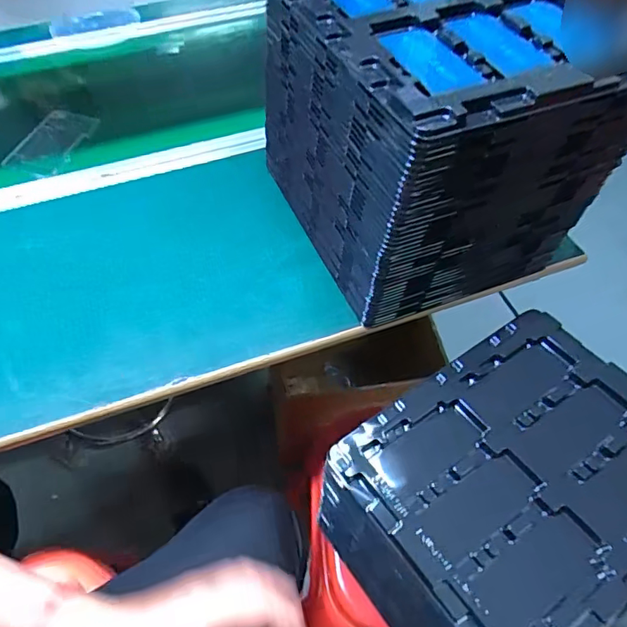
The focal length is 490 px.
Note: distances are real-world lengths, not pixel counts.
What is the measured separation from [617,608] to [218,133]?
2.092 ft

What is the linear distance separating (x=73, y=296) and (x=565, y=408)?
0.501 metres

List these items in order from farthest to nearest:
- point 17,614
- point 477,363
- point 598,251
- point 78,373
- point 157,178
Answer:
point 598,251 → point 157,178 → point 477,363 → point 78,373 → point 17,614

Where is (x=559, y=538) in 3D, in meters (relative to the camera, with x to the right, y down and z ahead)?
(0.196, 0.183, 0.421)

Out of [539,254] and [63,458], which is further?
[63,458]

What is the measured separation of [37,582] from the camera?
1.046 ft

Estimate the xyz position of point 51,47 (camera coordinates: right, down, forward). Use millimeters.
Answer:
(-430, -434, 767)

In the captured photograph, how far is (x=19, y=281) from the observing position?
1.650ft

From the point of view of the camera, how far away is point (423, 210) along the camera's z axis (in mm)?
390

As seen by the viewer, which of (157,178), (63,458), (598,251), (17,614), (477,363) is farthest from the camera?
(598,251)

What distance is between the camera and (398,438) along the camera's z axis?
0.462 meters

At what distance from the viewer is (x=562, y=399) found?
1.612 feet

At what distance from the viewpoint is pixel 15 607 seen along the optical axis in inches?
11.95

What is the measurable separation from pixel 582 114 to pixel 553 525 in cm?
31.9

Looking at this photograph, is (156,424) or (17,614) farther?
(156,424)

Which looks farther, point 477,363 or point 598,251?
point 598,251

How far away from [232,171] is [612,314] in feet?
5.042

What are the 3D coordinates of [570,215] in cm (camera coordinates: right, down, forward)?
(23.3, -9.0, 49.1)

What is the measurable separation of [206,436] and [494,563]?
0.822m

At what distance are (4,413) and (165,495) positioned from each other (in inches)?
27.59

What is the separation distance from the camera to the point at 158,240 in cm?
54.9

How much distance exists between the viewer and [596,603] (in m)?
0.388

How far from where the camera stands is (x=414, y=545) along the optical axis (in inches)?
15.99
